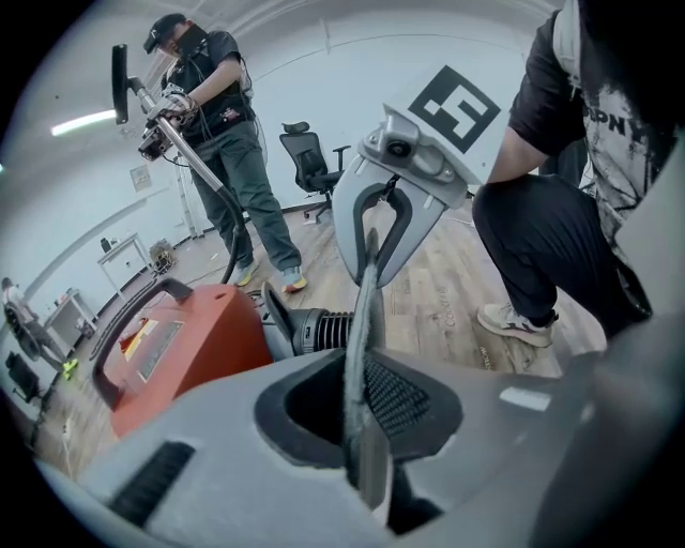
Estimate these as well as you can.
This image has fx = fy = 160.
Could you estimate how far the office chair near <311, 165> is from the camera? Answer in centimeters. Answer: 171.7 centimeters, roughly.
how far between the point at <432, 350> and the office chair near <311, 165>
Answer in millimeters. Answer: Around 2086 millimeters.
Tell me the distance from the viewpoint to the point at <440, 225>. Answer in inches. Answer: 48.2 inches from the camera.
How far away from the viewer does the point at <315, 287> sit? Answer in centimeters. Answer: Close to 88.5 centimeters.
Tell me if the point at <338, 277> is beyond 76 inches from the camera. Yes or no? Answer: No.
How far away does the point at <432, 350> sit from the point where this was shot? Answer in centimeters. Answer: Roughly 47.3 centimeters from the viewpoint.
